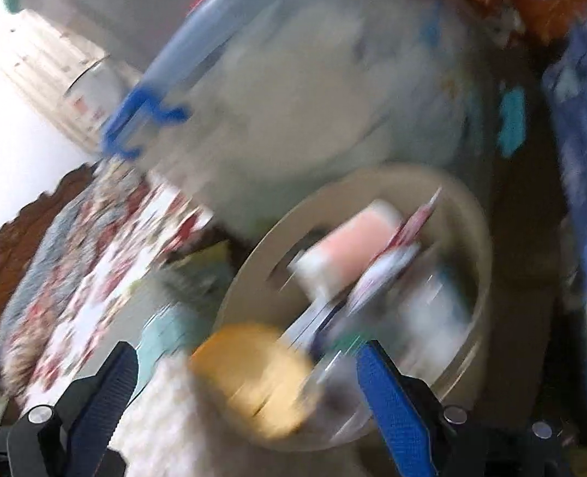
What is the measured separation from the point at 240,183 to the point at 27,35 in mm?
1886

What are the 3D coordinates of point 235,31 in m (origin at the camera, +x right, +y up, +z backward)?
(-0.034, 0.142, -0.198)

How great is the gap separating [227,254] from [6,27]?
2.03 m

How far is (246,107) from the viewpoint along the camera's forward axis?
0.876 ft

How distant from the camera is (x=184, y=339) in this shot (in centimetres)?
30.9

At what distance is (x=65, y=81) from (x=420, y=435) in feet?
6.89

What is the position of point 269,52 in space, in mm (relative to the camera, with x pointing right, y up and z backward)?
(-12, 132, -213)

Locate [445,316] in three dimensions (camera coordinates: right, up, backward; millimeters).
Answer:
(89, -43, -178)

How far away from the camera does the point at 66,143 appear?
2056mm

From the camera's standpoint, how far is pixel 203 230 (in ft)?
2.01

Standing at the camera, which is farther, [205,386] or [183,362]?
[183,362]

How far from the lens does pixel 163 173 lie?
0.46 meters

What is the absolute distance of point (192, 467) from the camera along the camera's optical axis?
6.64 inches

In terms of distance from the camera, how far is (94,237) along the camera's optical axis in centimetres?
136.5

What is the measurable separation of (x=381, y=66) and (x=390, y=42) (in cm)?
2.3

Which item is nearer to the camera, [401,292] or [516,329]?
[401,292]

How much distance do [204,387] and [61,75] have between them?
6.498ft

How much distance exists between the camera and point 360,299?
19.8 cm

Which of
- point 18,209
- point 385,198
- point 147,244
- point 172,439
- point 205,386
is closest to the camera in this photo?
point 172,439

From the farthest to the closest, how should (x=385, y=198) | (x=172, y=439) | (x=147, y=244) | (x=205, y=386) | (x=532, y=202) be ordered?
(x=147, y=244), (x=532, y=202), (x=385, y=198), (x=205, y=386), (x=172, y=439)

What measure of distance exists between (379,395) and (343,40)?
0.689 feet

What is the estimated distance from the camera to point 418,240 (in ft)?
0.64

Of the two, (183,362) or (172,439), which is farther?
(183,362)
